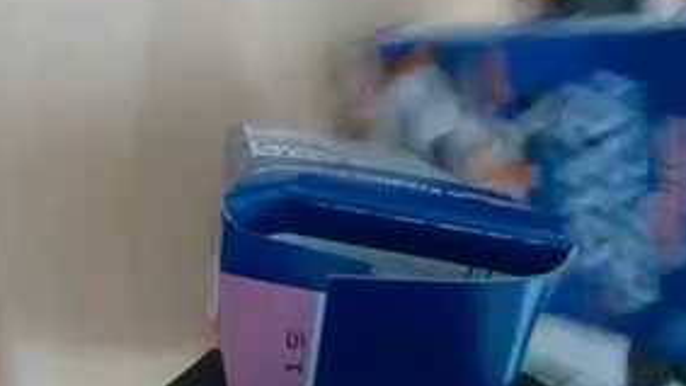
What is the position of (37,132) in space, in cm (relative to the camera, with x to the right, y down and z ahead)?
(-7.6, -1.5, 19.0)

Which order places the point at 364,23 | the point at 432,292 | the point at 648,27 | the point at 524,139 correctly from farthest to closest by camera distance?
the point at 364,23, the point at 524,139, the point at 648,27, the point at 432,292

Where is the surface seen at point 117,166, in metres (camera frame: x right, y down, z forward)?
(-0.060, -0.007, 0.205)

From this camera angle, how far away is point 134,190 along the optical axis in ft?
0.685

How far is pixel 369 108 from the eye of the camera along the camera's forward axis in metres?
0.237

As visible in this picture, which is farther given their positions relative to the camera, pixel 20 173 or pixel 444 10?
pixel 444 10

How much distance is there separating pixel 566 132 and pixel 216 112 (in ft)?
0.308

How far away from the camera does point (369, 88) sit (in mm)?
235

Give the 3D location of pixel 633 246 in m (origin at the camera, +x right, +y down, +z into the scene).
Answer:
(0.066, 0.013, 0.186)

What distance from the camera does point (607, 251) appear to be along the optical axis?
192 millimetres

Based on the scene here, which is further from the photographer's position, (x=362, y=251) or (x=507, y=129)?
(x=507, y=129)

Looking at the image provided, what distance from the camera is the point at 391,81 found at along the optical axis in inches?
9.01

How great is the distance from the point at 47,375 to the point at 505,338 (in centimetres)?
15.8

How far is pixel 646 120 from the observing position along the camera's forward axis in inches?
6.95

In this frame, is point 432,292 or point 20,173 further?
point 20,173

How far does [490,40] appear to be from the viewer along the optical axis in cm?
20.1

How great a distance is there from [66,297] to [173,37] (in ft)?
0.246

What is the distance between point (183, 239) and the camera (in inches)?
8.71

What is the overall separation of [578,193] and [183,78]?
4.20 inches

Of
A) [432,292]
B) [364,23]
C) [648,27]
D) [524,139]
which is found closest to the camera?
[432,292]

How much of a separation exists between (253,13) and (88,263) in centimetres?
8.5

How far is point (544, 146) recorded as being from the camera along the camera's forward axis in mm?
197
